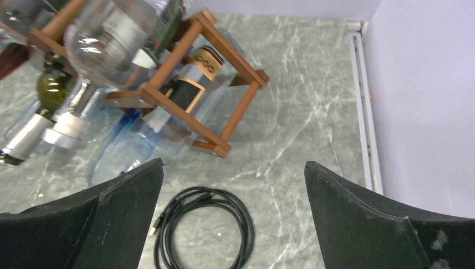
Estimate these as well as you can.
[request] If I slice the image with a vertical cut through the gripper, which piece, right or left, would not contain the wine bottle at pixel (55, 78)?
[reply] right
[request] Seen from the camera, would moving leftward make the gripper's sideways miss of the wine bottle at pixel (55, 78) worse?
[reply] no
